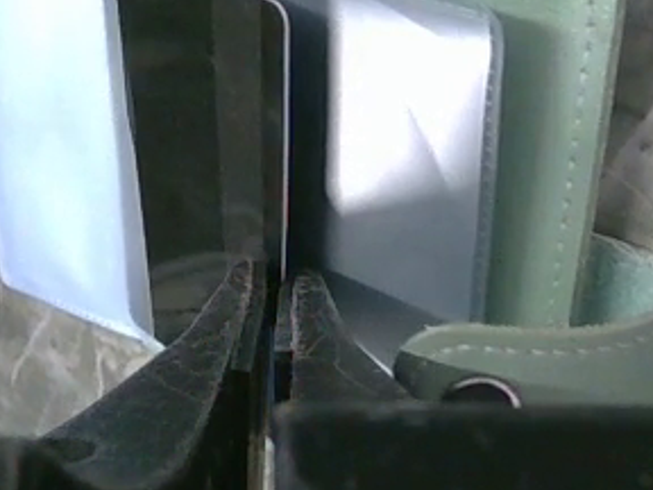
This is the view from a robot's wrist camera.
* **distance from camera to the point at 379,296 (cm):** 13.7
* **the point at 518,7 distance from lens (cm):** 11.2
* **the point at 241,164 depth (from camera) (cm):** 14.5
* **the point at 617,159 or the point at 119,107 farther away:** point at 119,107
